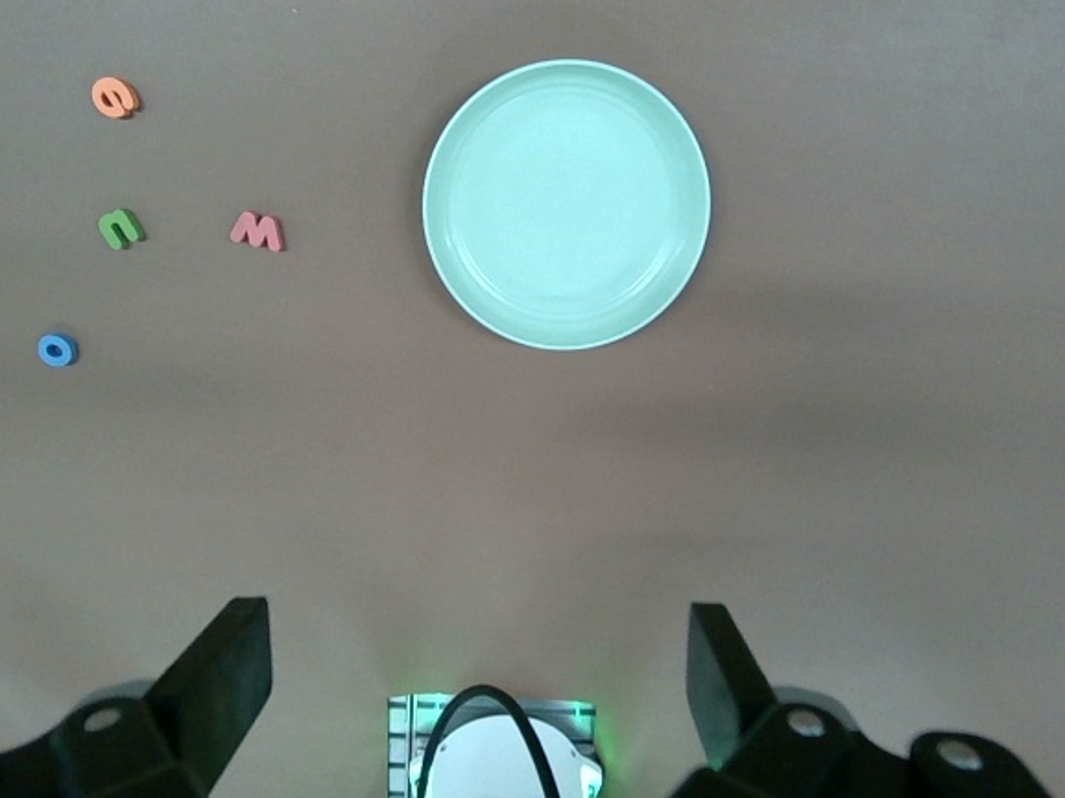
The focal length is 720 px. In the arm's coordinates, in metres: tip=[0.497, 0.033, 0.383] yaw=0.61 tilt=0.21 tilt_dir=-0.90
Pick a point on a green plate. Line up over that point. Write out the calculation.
Green plate: at (567, 205)
Where the gripper would land: (504, 276)
Gap right in the picture ≈ 0.046 m
Gap up in the picture ≈ 0.051 m
Picture right, in the arm's axes = (cos(yaw), sin(yaw)) = (cos(0.61), sin(0.61)) = (0.820, 0.573)
Picture up, in the arm's axes = (-sin(yaw), cos(yaw)) = (-0.573, 0.820)
Move = gap right * picture right + gap up * picture up = 0.046 * (0.820, 0.573) + 0.051 * (-0.573, 0.820) = (0.008, 0.068) m
Target = tip + move = (0.497, 0.033) + (0.008, 0.068) = (0.505, 0.101) m
Length of the move = sqrt(0.008^2 + 0.068^2) = 0.068 m
Lined up before the move (within 0.02 m)? 0.068 >= 0.02, so no
